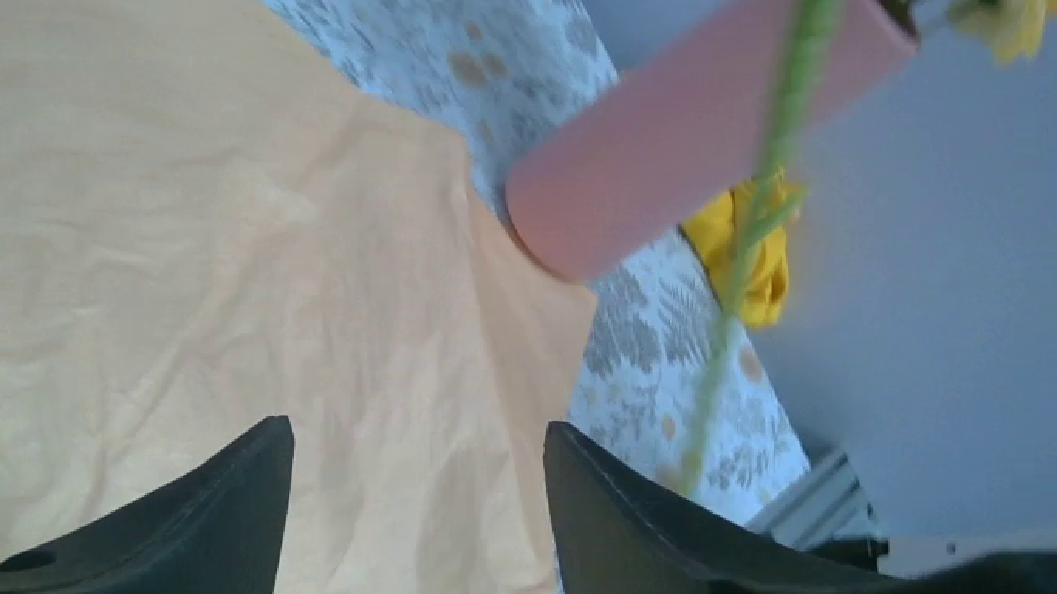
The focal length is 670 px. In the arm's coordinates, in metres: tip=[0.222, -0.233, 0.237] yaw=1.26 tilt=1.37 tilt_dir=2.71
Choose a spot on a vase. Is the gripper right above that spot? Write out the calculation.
Vase: pixel (653, 150)
Where the gripper would land: (171, 565)
Error right in the picture ≈ 0.236 m
Error up in the picture ≈ 0.275 m
Picture right, in the arm's axes = (cos(yaw), sin(yaw)) = (cos(1.26), sin(1.26)) = (0.306, 0.952)
Picture up, in the arm's axes = (-sin(yaw), cos(yaw)) = (-0.952, 0.306)
Move = error right × picture right + error up × picture up = 0.236 × (0.306, 0.952) + 0.275 × (-0.952, 0.306) = (-0.190, 0.309) m
Target = tip + move = (0.222, -0.233) + (-0.190, 0.309) = (0.032, 0.076) m
Distance to move = √((-0.190)² + 0.309²) = 0.363 m
Lined up (within 0.02 m)? 0.363 ≥ 0.02, so no
